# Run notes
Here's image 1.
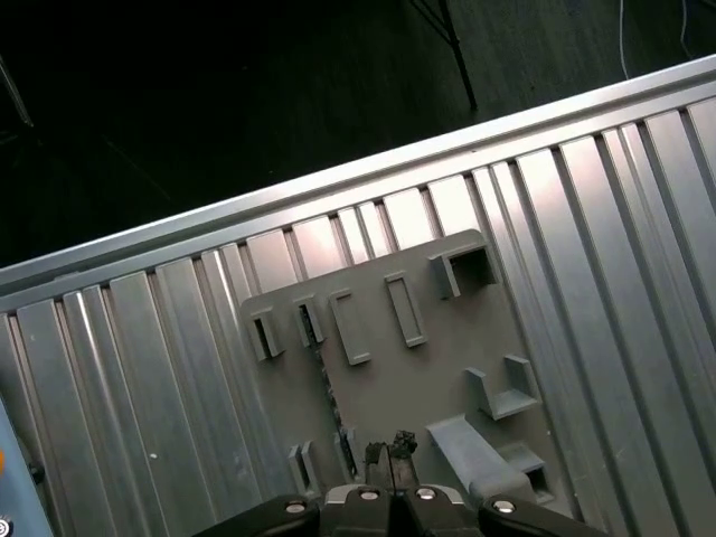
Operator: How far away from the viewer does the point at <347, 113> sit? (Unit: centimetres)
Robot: Somewhere near 121.6 cm.
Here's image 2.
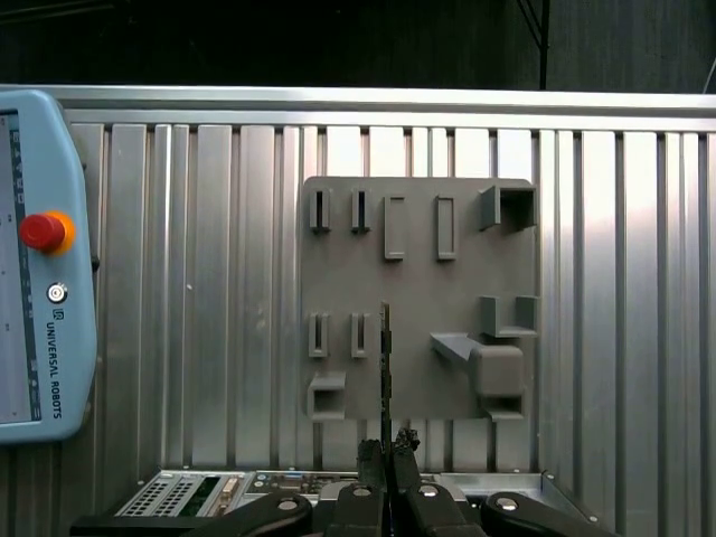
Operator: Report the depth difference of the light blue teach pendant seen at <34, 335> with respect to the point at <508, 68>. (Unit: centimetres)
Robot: -85.8 cm, approximately.
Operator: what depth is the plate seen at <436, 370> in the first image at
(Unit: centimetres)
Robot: Around 35.9 cm.
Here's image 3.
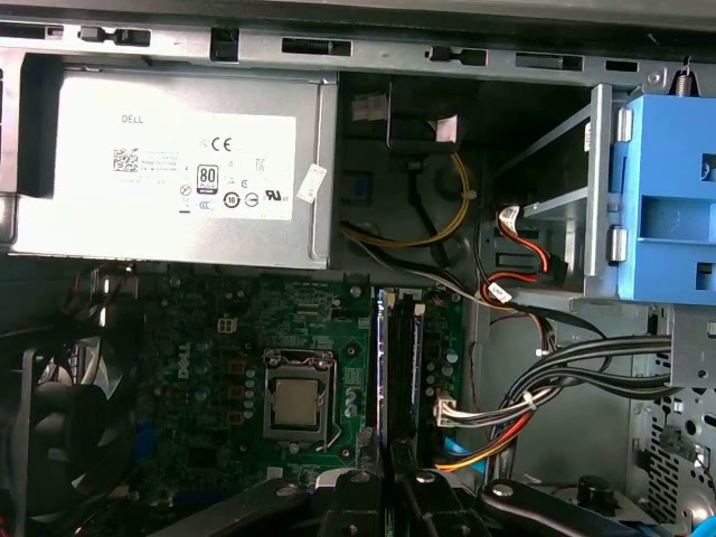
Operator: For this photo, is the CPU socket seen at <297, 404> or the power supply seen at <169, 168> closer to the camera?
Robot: The closer one is the power supply.
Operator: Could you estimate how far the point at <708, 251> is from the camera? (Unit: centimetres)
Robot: Maybe 17.0 cm.
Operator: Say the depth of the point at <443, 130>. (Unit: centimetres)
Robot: Around 18.6 cm.
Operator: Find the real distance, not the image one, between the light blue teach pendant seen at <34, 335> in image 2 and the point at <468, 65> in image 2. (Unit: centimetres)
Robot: My estimate is 121.3 cm.
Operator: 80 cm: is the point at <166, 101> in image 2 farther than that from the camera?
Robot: no
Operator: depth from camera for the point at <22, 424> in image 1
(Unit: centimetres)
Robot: That's 35.5 cm.
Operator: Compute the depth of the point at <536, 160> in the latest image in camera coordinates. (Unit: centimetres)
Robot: Maybe 24.9 cm.
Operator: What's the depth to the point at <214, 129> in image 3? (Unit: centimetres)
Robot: It's roughly 18.1 cm from the lens.
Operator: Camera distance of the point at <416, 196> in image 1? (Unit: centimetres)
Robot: It's about 37.5 cm away.
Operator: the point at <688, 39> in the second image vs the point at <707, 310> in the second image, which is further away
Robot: The point at <688, 39> in the second image, I'd say.
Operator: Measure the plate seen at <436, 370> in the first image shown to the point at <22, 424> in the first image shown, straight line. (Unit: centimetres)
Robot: It's about 33.8 cm.
